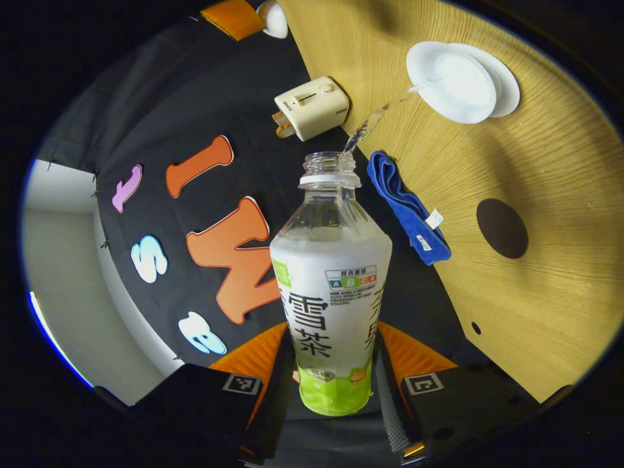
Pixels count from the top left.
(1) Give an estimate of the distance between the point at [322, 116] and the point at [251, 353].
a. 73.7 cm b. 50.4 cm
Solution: b
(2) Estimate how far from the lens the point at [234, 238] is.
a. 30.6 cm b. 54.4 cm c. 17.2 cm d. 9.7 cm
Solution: b
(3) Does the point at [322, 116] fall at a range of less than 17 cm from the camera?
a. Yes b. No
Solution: b
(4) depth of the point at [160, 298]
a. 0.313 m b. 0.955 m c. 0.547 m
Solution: c
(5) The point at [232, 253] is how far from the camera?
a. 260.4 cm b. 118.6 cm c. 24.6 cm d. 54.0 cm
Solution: d
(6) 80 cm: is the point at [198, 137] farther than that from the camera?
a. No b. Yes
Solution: a
